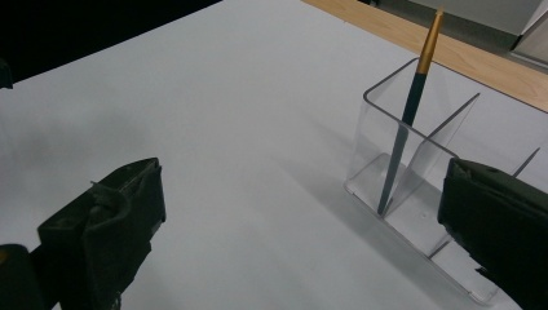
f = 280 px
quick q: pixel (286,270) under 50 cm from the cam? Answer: Yes
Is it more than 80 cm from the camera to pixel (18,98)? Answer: No
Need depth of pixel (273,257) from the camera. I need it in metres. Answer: It's about 0.21 m away.
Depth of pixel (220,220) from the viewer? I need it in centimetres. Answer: 24 cm, roughly.
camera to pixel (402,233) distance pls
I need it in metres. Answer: About 0.21 m from the camera.
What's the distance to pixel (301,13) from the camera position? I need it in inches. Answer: 17 in, roughly.
